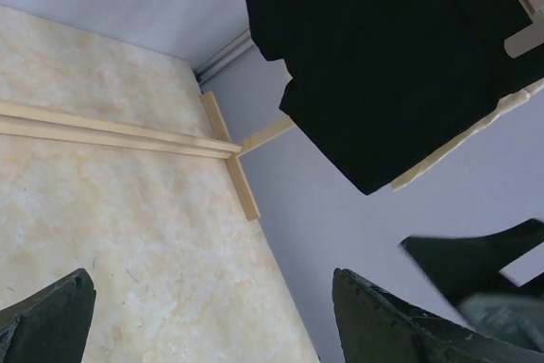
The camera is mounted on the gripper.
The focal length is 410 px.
Counting only the direction the gripper points, the cloth @ 401,68 is ahead of the jaw tips by 13.0 in.
The left-right offset of the cloth @ 401,68 with respect to the end effector is 8.0 in right.
